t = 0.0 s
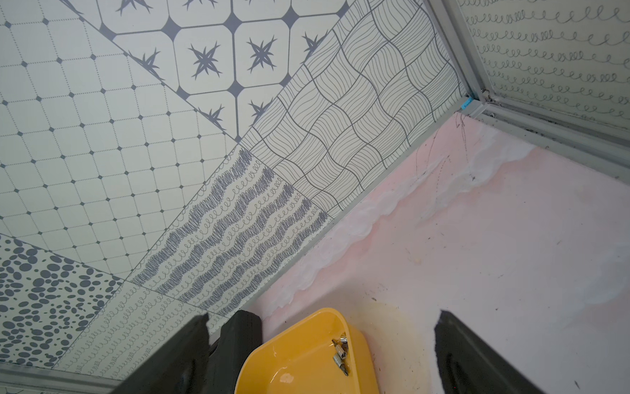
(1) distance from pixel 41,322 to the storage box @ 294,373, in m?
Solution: 0.617
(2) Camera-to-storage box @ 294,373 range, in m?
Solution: 0.416
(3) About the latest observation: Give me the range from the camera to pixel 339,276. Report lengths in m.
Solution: 0.458
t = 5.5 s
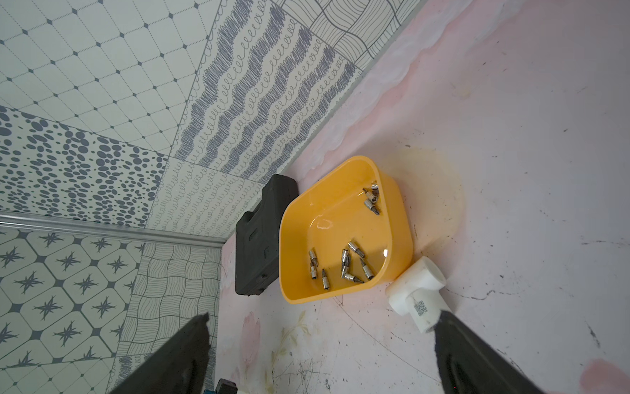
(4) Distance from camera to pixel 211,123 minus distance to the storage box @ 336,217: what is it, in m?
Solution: 0.101
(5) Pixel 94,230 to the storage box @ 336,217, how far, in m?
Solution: 0.779
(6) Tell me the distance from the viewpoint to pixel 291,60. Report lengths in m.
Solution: 0.448
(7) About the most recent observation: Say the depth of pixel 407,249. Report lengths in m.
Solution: 0.279
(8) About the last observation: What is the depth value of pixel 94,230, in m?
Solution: 0.747
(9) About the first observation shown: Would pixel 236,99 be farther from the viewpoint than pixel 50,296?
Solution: No
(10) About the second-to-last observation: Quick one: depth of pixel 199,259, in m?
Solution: 0.567
